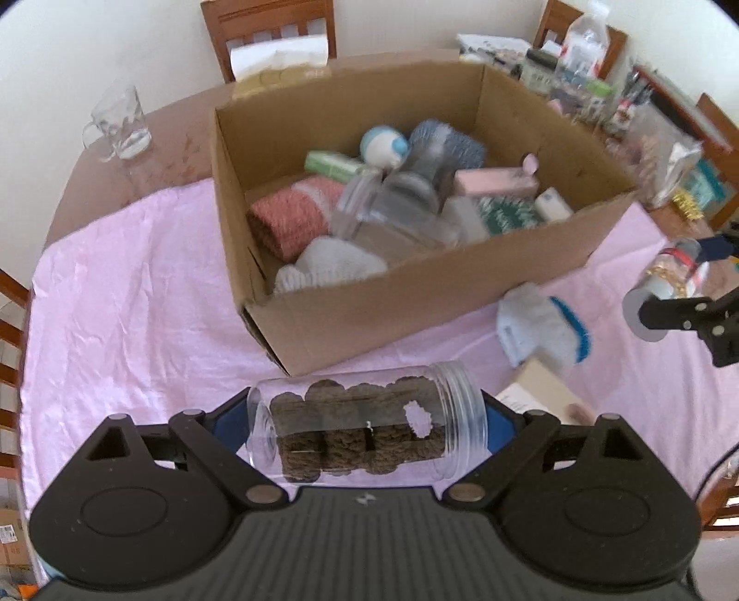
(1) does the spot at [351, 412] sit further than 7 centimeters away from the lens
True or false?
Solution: true
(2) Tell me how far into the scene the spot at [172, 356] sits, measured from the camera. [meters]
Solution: Estimated at 0.241 meters.
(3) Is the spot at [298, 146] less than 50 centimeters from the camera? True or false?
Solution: true
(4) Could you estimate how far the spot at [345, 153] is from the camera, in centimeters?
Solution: 33.5 centimeters, roughly.
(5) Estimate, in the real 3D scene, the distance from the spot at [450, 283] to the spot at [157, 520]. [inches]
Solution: Looks like 6.7 inches.
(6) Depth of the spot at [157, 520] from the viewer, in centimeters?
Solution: Maybe 4.5 centimeters.
